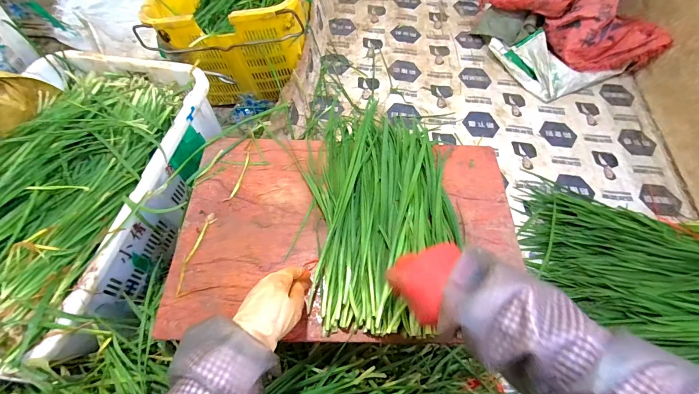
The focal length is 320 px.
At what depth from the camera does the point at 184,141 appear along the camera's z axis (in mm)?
745

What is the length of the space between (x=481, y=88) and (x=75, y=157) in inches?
53.66

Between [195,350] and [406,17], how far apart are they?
1.672 m

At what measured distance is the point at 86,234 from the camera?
0.613 meters

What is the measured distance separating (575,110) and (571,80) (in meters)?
0.137

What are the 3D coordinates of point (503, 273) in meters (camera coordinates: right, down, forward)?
(0.151, 0.075, 0.315)

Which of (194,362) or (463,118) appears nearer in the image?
(194,362)

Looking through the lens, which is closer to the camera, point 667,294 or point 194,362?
point 194,362

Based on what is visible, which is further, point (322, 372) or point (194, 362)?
point (322, 372)

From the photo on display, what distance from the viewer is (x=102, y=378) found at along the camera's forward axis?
0.519m

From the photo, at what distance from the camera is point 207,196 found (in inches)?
23.58

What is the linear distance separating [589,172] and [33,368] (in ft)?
5.021

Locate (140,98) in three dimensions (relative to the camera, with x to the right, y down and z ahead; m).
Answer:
(-0.506, -0.238, 0.779)

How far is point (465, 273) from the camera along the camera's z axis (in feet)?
1.019

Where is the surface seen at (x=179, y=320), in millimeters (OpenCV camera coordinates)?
(-265, 192, 501)

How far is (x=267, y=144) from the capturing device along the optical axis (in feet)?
2.192

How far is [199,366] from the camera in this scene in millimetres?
318

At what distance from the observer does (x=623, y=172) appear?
1178 mm

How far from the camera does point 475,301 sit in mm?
296

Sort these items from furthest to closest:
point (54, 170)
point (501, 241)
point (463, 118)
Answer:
point (463, 118), point (54, 170), point (501, 241)

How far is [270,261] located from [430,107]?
95.7cm

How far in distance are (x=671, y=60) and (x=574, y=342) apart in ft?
5.222

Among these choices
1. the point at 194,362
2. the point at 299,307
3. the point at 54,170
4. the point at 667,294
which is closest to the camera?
the point at 194,362
